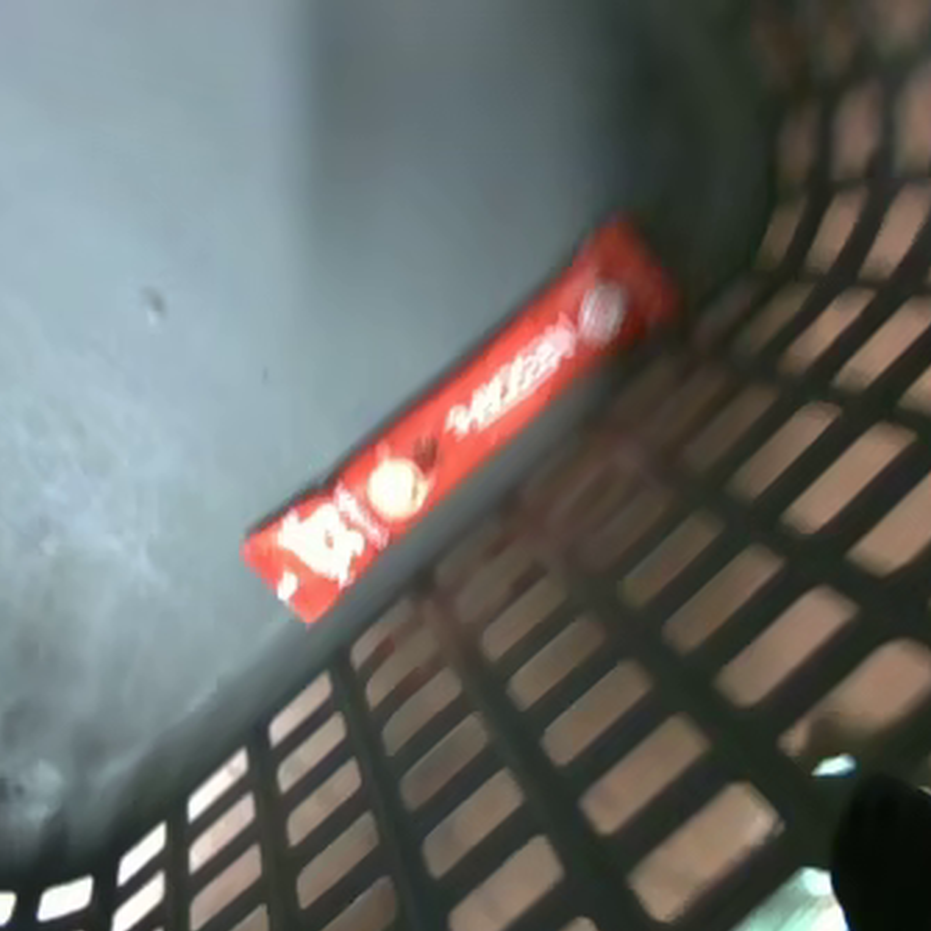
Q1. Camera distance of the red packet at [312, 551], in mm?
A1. 287

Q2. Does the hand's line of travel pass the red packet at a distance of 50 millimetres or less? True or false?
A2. false

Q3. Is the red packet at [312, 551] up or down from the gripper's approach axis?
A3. down

